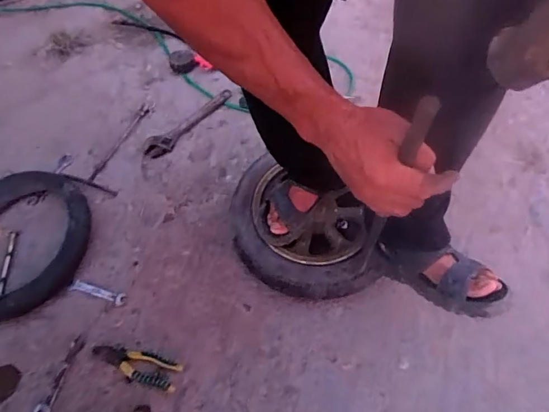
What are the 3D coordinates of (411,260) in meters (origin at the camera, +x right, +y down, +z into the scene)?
(0.254, 0.100, 0.771)

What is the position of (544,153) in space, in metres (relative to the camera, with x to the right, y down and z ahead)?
(0.692, -0.136, 1.068)

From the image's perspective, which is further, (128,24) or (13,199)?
(128,24)

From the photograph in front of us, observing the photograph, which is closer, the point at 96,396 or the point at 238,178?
the point at 96,396

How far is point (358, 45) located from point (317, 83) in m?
1.044

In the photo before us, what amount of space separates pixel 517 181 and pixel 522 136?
150 millimetres

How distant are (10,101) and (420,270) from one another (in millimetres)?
1270

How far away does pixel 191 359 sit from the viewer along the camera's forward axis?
2.856 ft

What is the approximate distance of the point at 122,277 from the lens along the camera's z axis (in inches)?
38.19

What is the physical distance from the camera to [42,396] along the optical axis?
2.822 ft

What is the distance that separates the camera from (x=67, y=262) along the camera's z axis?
0.976 m

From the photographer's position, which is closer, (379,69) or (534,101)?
(534,101)

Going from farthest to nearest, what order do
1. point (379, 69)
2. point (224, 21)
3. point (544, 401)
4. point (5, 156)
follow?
point (379, 69), point (5, 156), point (544, 401), point (224, 21)

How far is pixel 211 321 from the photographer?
90.5cm

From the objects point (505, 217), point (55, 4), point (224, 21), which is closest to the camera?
point (224, 21)

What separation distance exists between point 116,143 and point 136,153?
0.080 metres

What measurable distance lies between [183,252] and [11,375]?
1.517 feet

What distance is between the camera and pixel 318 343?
0.867 m

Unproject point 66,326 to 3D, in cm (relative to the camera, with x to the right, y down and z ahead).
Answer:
(-45.6, 26.4, 91.4)

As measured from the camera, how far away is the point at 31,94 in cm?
128.3

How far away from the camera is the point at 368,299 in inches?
35.46

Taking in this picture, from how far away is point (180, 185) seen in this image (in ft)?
3.577

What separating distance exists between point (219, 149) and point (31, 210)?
0.512 m
